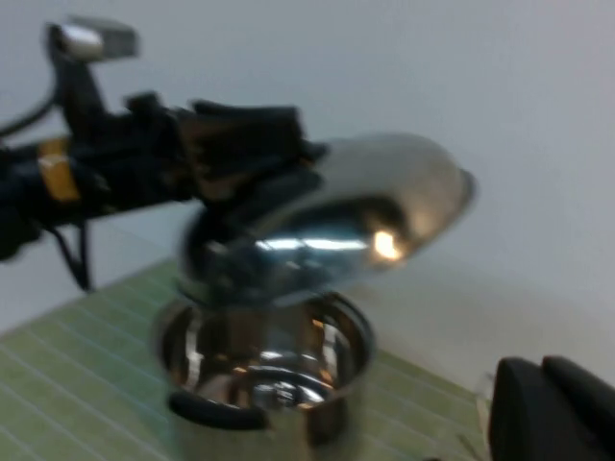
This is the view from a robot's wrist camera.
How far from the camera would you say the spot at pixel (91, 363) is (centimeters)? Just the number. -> 70.0
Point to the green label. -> No green label in view.
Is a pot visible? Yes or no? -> Yes.
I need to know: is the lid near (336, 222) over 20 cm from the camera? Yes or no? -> Yes.
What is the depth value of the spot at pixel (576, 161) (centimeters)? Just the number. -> 56.0
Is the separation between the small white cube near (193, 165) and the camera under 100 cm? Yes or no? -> Can't see any small white cube.
